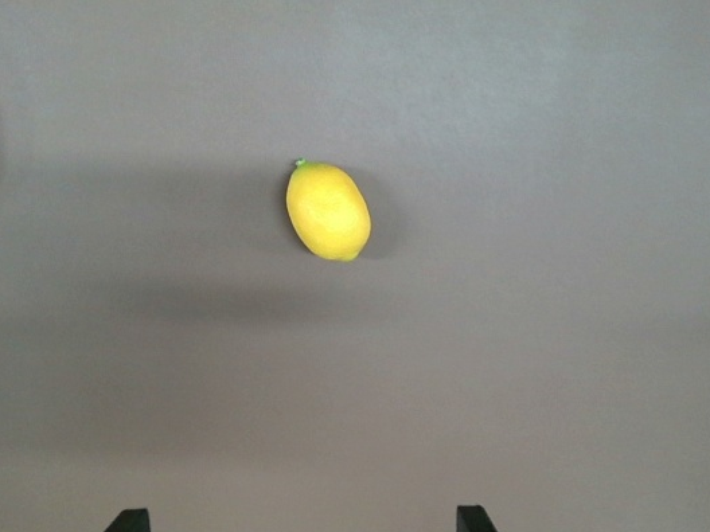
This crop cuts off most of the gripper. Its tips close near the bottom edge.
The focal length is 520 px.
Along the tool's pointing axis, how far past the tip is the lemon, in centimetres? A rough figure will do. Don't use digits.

twenty-four centimetres

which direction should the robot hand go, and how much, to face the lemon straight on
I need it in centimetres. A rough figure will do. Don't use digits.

right zero centimetres, up twelve centimetres

